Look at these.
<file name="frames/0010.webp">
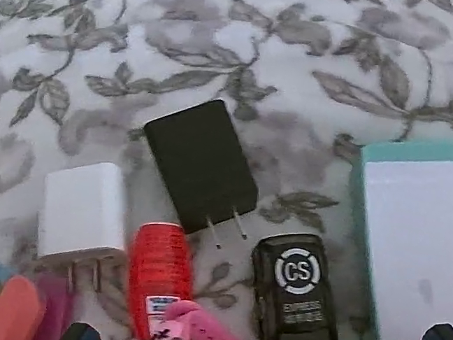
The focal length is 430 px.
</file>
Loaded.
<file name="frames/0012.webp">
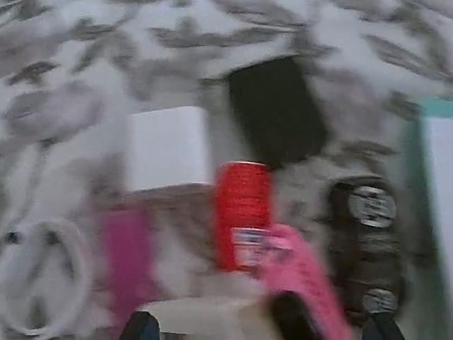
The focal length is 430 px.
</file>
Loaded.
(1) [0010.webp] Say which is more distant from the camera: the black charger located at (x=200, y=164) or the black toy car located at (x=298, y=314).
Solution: the black charger
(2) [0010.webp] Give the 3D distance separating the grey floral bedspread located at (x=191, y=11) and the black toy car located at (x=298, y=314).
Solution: 0.217 m
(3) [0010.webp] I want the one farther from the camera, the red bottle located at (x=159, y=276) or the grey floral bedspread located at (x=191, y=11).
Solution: the grey floral bedspread
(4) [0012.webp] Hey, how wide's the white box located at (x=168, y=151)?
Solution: 0.042 m
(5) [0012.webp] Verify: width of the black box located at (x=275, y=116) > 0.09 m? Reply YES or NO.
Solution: NO
